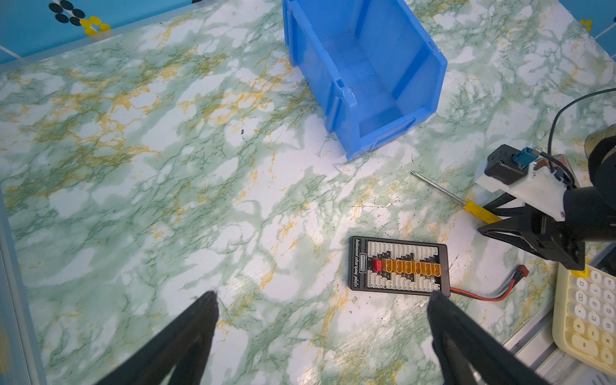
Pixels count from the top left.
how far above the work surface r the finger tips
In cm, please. I'd estimate 22.4 centimeters.
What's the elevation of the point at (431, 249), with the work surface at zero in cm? It's 1.8 centimeters up.
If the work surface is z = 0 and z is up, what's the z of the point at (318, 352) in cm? Its height is 0.0 centimeters.
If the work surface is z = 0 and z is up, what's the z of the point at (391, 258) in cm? It's 1.5 centimeters up.
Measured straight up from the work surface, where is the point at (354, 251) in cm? Its height is 1.8 centimeters.
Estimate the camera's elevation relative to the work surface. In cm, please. The camera is at 32.8 centimeters.
